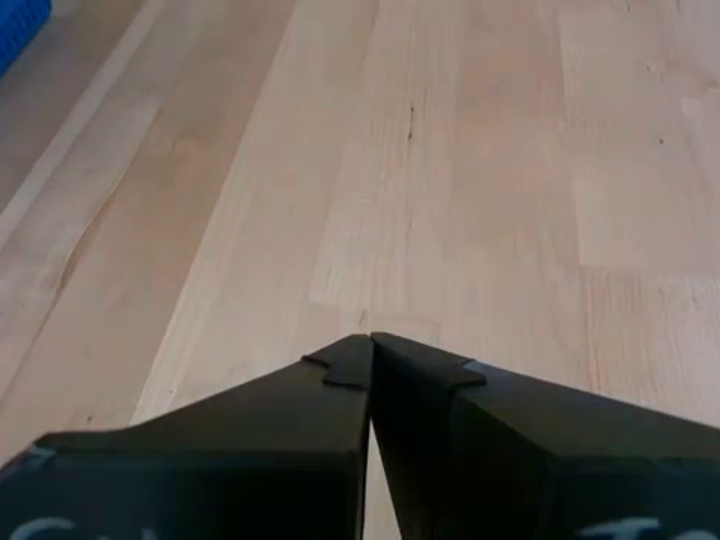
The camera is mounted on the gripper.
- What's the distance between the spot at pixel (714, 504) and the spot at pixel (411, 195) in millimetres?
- 175 mm.
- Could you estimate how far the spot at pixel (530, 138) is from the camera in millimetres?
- 223 mm.
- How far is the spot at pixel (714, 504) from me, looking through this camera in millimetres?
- 37 mm.
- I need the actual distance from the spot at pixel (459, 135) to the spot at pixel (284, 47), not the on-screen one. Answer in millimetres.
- 116 mm.
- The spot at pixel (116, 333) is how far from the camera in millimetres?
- 172 mm.
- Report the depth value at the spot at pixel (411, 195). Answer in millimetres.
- 206 mm.
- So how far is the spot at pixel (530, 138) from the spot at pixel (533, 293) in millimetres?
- 81 mm.
